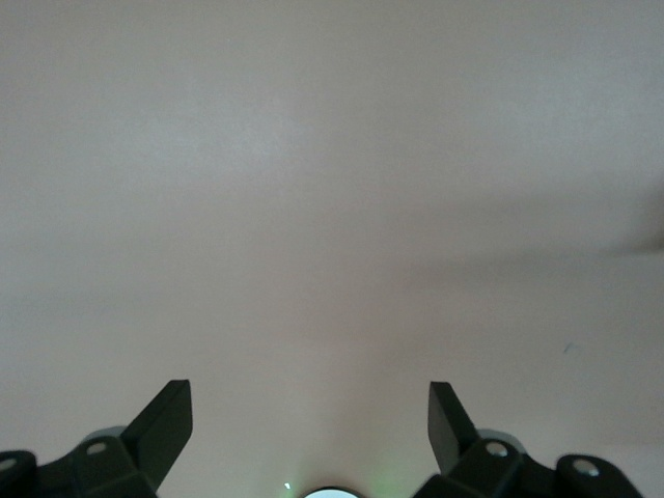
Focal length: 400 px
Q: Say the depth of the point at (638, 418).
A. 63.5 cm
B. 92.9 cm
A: A
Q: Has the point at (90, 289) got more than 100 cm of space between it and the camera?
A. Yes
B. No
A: B
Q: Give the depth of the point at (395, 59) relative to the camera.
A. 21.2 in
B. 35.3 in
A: A
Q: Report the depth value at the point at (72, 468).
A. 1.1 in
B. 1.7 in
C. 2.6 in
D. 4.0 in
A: D
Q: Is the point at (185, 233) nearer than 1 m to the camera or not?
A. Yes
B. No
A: A
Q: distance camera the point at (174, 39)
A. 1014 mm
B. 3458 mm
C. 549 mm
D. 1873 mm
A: C
